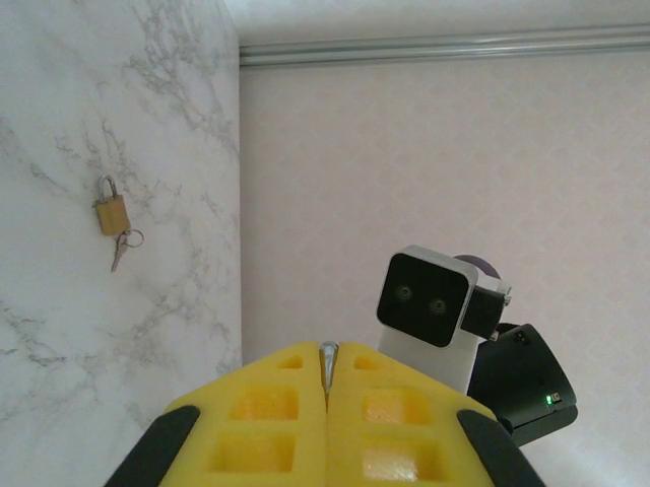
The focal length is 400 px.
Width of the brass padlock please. 21 millimetres
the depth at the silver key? 310 millimetres
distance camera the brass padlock 285 millimetres
